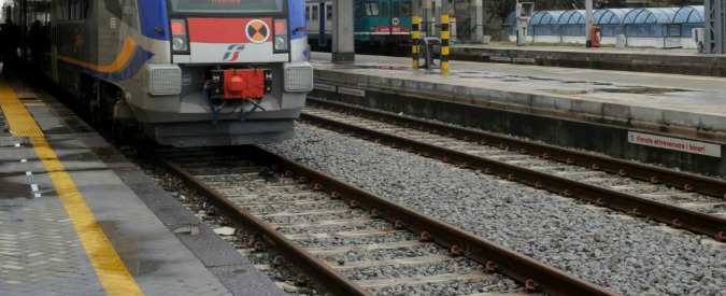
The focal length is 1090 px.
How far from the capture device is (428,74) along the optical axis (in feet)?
79.9

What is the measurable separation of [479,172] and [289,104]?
2277mm

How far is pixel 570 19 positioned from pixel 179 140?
111 feet

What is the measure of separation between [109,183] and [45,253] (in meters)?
3.44

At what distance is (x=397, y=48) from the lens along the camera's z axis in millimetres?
44938

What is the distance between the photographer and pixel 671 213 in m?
9.10

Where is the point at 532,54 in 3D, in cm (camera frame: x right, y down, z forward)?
(515, -283, 3288)

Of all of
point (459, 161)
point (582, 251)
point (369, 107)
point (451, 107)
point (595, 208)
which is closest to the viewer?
point (582, 251)

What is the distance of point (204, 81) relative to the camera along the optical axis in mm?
11781

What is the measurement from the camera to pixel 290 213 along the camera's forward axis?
9633mm

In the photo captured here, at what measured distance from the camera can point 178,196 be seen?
1072cm

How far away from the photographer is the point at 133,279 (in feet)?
21.9

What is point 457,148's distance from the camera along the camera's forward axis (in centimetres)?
1494

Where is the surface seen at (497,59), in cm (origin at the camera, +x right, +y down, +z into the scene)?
(425, -279, 3428)

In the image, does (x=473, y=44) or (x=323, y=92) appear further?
(x=473, y=44)

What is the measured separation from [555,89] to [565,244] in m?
11.0

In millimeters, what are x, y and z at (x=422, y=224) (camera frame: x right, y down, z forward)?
(463, 597, 8492)

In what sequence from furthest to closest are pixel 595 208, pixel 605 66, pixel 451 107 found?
pixel 605 66
pixel 451 107
pixel 595 208

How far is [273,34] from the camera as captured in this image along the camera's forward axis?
12.0 meters

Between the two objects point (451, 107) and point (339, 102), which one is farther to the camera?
point (339, 102)

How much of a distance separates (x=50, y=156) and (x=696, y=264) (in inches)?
320

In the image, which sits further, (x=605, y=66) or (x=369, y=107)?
(x=605, y=66)

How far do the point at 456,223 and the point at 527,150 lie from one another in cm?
542
